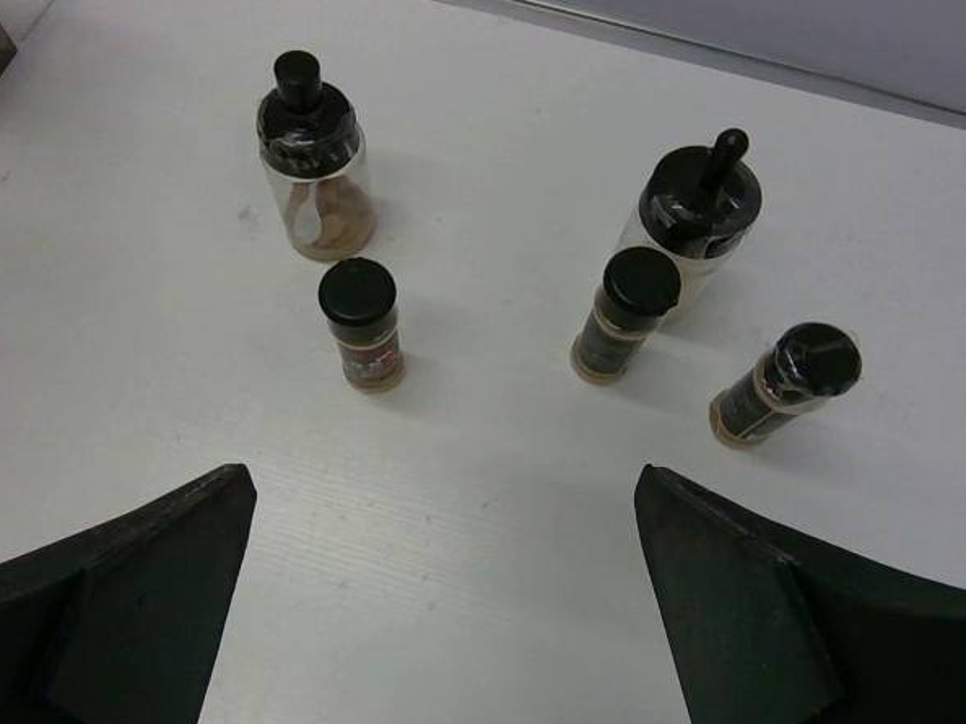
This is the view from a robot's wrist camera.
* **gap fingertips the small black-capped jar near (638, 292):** 22.0 cm
